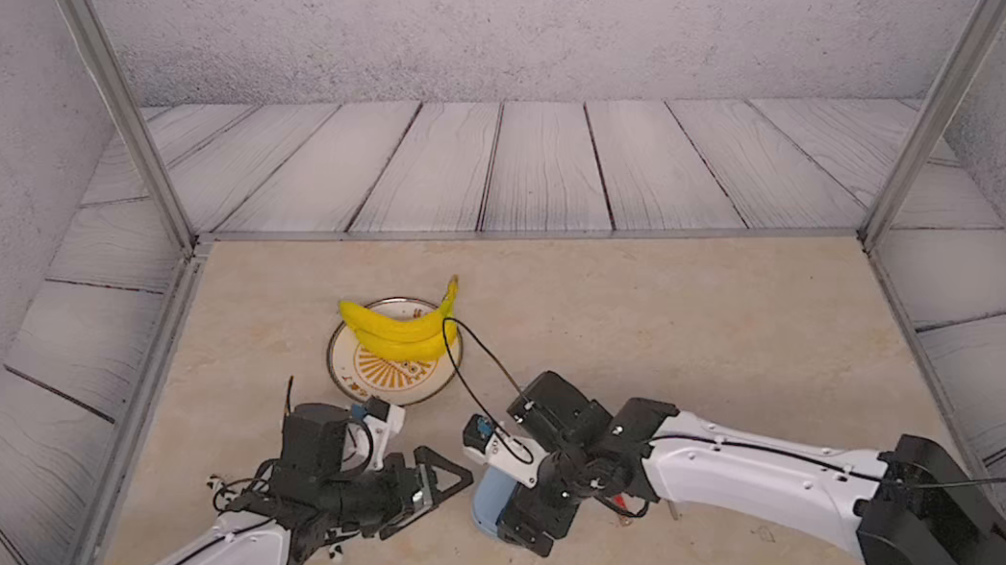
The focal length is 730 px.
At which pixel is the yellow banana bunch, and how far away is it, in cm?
(420, 338), 104.1 cm
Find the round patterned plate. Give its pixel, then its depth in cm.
(364, 371), 105.5 cm
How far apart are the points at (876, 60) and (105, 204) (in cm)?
111.8
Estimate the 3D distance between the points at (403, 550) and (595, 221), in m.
0.636
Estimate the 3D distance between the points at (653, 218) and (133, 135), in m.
0.839
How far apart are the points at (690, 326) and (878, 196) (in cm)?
40.6
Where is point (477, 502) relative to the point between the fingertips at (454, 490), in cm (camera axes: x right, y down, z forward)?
2.7, 1.2, -0.5
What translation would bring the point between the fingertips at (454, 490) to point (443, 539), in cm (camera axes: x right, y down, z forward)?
-1.5, 7.4, 4.9
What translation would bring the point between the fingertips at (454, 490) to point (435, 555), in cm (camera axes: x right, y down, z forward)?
-2.5, 8.8, 3.2
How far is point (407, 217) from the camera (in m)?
1.247
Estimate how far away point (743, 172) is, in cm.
118.3
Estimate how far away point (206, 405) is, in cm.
103.6
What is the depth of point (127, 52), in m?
1.011
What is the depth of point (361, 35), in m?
1.006
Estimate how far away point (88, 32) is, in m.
0.963
